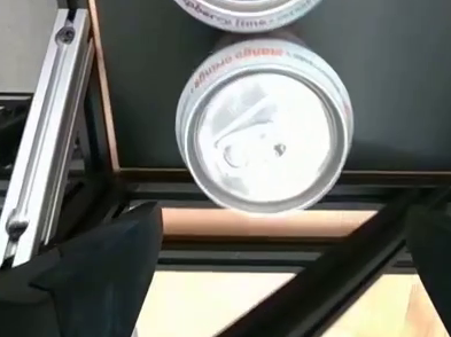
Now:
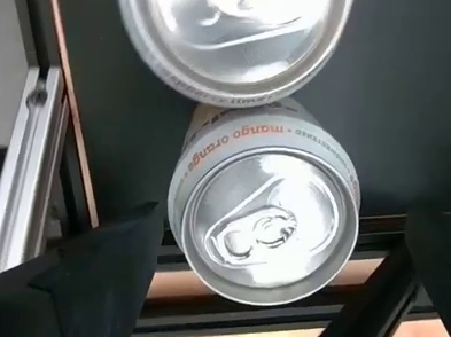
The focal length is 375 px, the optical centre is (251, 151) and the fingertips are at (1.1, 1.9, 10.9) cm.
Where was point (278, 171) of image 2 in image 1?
[274, 89]
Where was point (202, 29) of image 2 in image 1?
out of view
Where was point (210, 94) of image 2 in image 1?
[216, 14]
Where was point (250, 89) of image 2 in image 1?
[253, 10]
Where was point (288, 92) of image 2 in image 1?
[289, 15]
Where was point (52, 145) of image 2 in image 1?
[77, 82]
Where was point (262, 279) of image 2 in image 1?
[255, 192]
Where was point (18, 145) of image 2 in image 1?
[46, 81]
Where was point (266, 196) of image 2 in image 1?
[262, 112]
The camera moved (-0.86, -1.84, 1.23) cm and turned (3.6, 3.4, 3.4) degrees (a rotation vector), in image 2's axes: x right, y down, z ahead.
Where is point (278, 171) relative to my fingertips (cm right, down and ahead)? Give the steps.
In image 1: (274, 89)
Lens distortion: small
Corrected for the turn = (274, 89) rotated by (-3.6, -3.4, -3.4) degrees = (249, 112)
Shift in y = 112 − 171 = -59 px
Pixels from centre = 112 − 151 = -39 px
Depth = (focal length × move down − pixels from centre × move ahead) / shift = (375 × (-1.84) − (-39) × 1.23) / (-59) = (-690 − (-47.97)) / (-59) = -642.03 / (-59) = 10.9 cm
Right of the camera = (x − centre x) × depth / focal length = (278 − 251) × 10.9 / 375 = 0.8 cm
Down from the camera = (y − centre y) × depth / focal length = (171 − 151) × 10.9 / 375 = 0.6 cm
From the fingertips = (right, down, depth) − fingertips = (0.8, 0.6, 10.9) − (1.1, 1.9, 10.9) = (-0.3, -1.3, 0.0) cm
Would the fingertips close on that exact spot? maybe
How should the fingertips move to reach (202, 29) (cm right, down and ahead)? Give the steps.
In image 1: out of view, so can't triangulate
Depth by eye ≈ 9.6 cm
Right of the camera = (x − centre x) × depth / focal length = (202 − 251) × 9.6 / 375 = -1.3 cm
Down from the camera = (y − centre y) × depth / focal length = (29 − 151) × 9.6 / 375 = -3.1 cm
From the fingertips = (right, down, depth) − fingertips = (-1.3, -3.1, 9.6) − (1.1, 1.9, 10.9) = (-2.4, -5.0, -1.3) cm
Would the fingertips close on that exact spot? no
